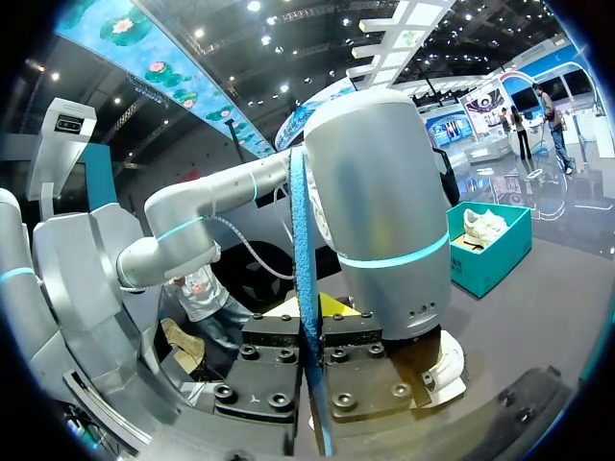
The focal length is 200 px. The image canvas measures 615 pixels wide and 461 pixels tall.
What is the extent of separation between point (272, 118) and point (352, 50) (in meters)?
3.373

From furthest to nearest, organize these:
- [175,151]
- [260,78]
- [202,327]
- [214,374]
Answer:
[175,151]
[260,78]
[214,374]
[202,327]

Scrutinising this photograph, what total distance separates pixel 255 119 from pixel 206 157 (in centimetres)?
194.9

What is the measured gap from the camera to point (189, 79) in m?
3.516

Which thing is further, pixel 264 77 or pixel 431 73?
pixel 431 73

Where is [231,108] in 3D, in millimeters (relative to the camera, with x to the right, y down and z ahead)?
(-2341, -3290, 4927)

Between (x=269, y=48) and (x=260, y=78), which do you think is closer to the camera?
(x=269, y=48)

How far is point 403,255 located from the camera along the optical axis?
11.7cm

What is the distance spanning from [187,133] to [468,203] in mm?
6846

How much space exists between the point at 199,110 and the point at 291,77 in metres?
2.885

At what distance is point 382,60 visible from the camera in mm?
4779

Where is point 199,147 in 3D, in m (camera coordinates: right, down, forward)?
(-3.419, -2.251, 5.239)

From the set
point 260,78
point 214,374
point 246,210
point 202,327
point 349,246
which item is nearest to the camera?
point 349,246

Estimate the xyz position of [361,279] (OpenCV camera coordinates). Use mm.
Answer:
(35, 40, 134)

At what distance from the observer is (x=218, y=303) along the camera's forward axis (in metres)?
1.318

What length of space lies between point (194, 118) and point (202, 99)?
77.1cm

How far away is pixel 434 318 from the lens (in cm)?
12.5

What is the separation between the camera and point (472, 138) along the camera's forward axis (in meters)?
4.948

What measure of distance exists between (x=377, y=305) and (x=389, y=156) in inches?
4.02

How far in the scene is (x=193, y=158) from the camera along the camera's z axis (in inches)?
206.09

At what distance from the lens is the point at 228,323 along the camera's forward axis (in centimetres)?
135.6

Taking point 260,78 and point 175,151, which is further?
point 175,151

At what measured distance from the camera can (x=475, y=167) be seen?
4.312 m
